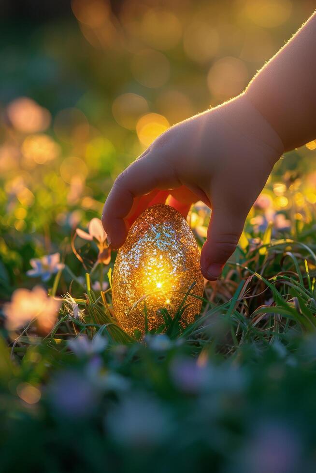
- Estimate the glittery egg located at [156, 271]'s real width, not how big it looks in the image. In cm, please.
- 3.8 cm wide.
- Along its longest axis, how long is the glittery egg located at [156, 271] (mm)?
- Maybe 55 mm.
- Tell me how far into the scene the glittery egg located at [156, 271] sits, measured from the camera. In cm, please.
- 30.1 cm from the camera.
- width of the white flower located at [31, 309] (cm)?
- Just about 2.4 cm.
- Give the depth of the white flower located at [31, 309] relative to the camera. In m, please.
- The depth is 0.308 m.
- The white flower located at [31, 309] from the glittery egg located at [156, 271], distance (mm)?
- Straight line: 57 mm.
